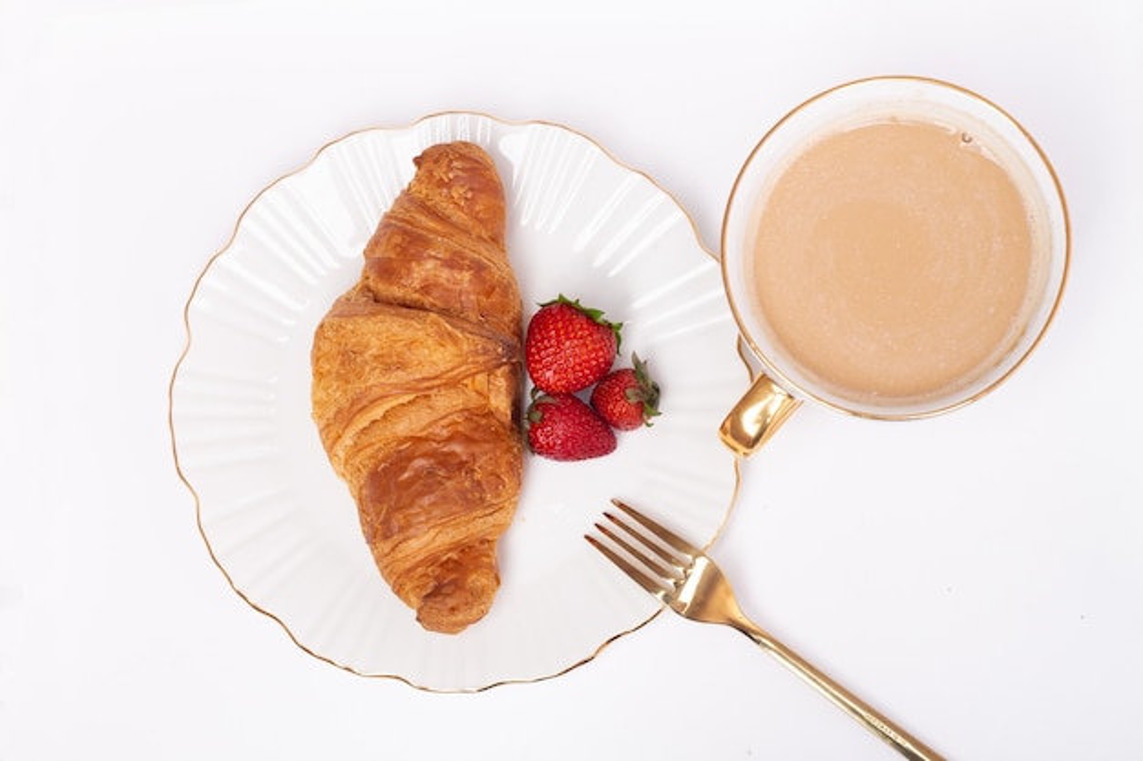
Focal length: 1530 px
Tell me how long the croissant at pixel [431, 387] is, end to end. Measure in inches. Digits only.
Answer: 6.1
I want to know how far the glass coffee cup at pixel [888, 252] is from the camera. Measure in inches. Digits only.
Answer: 18.3
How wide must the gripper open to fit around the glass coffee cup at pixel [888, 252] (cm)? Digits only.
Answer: 10.3
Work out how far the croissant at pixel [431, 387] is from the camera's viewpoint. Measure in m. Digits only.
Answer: 0.486
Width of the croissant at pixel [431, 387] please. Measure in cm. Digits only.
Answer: 6.5
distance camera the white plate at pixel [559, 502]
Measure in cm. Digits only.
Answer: 51.3
